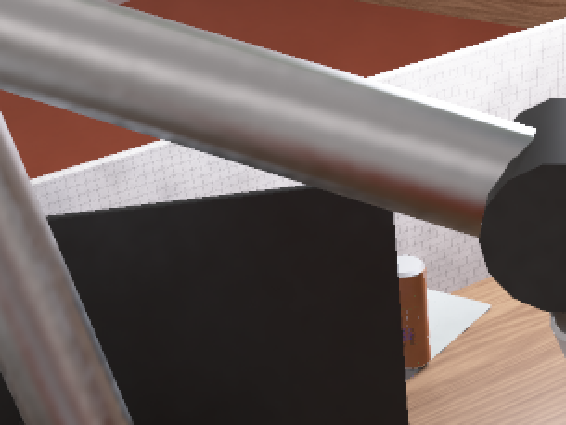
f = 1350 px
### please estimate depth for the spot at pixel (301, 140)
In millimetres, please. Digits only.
742

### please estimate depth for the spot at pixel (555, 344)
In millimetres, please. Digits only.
1665

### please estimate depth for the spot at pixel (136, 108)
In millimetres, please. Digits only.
763

